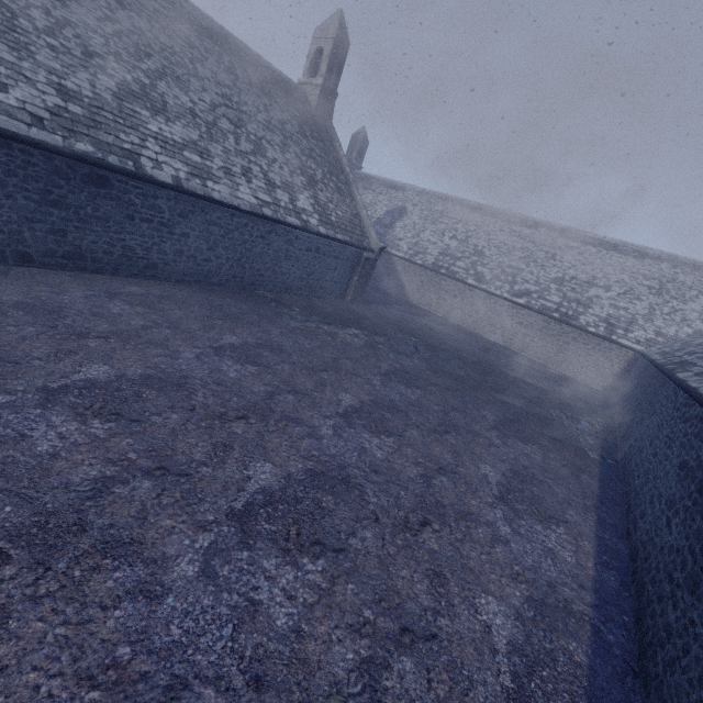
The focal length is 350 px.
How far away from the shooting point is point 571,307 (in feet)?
70.8

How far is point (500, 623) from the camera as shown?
4.05 metres

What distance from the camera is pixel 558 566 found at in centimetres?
529

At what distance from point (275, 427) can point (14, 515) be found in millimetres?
3291

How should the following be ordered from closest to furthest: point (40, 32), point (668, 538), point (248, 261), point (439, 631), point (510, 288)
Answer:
point (439, 631), point (668, 538), point (40, 32), point (248, 261), point (510, 288)

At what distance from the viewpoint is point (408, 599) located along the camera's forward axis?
392 cm

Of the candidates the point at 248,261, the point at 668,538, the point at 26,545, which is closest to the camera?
the point at 26,545

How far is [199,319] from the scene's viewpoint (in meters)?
9.27

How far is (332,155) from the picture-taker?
1839 centimetres

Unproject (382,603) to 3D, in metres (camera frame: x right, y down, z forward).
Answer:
(0.34, 2.70, 3.77)

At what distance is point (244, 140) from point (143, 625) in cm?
1455

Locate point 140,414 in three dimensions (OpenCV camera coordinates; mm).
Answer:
(-3095, 924, 5145)

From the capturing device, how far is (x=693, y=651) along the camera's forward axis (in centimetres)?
348

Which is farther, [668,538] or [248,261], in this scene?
[248,261]

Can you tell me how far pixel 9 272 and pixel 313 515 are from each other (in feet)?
28.9

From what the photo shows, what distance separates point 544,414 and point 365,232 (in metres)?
12.0

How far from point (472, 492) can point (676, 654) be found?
295 centimetres

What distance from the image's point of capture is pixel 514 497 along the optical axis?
21.8 ft

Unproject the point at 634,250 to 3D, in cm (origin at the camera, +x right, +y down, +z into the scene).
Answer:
(1921, -683, 2388)

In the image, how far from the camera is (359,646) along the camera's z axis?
10.8 ft

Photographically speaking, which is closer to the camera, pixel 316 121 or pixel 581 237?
pixel 316 121

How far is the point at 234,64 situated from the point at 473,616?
751 inches

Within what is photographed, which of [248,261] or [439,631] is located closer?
[439,631]
